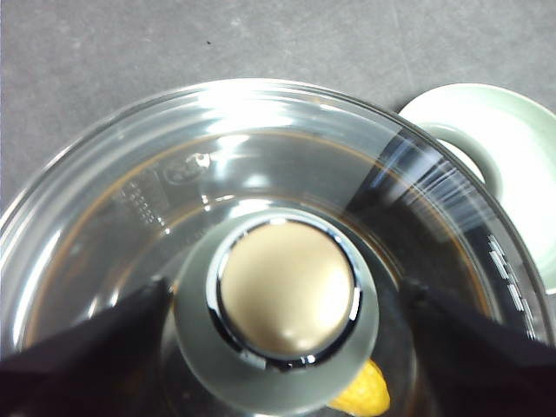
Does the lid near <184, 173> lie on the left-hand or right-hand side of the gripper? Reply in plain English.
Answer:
Hmm, left.
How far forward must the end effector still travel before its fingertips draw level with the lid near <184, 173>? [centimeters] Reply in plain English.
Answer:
About 9.4 cm along the axis.
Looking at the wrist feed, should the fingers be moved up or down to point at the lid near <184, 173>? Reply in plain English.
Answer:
Up.
